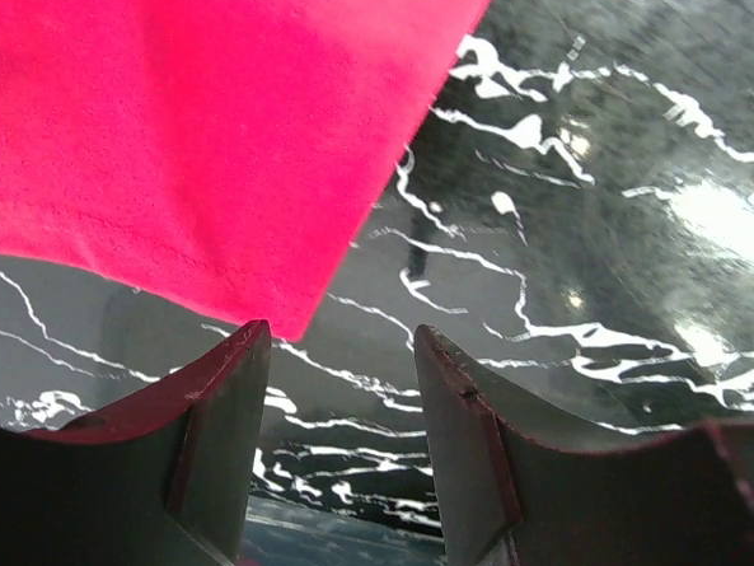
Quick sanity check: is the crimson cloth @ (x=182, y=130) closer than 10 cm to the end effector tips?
yes
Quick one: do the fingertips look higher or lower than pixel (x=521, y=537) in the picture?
higher
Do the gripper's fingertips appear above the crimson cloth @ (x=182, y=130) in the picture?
no
